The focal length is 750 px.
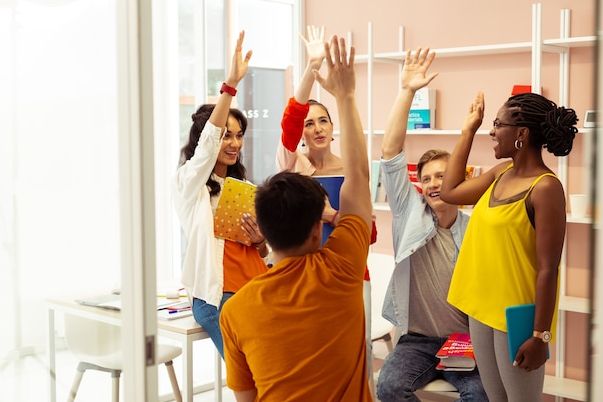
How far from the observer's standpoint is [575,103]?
3728 mm

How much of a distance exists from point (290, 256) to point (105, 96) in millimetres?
589

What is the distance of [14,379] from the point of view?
223cm

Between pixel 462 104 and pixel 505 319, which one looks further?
pixel 462 104

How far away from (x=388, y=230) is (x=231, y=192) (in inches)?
78.6

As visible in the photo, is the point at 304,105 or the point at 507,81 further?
the point at 507,81

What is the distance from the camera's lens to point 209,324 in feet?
9.19

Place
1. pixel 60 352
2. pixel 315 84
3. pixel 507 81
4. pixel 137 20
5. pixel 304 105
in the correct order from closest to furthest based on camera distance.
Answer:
pixel 137 20 < pixel 60 352 < pixel 304 105 < pixel 507 81 < pixel 315 84

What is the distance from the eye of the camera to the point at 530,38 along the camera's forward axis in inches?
155

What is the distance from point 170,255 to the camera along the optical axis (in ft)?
16.5

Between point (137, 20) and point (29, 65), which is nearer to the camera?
point (137, 20)

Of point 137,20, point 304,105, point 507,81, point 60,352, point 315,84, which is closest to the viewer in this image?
point 137,20

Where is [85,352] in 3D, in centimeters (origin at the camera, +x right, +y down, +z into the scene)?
(-55, 39, 189)

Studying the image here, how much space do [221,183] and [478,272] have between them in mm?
1057

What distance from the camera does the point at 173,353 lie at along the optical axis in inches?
131

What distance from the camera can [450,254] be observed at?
2.99m

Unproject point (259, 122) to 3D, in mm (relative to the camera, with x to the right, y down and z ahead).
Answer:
(-303, -567, 5385)

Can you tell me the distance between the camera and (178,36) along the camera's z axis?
16.4ft

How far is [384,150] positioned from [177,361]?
2571 mm

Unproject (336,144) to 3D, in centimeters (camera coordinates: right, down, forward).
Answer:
(23, -37, 484)

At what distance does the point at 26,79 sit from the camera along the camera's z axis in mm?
2085

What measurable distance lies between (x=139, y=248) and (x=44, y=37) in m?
0.68

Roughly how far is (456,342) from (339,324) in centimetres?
122
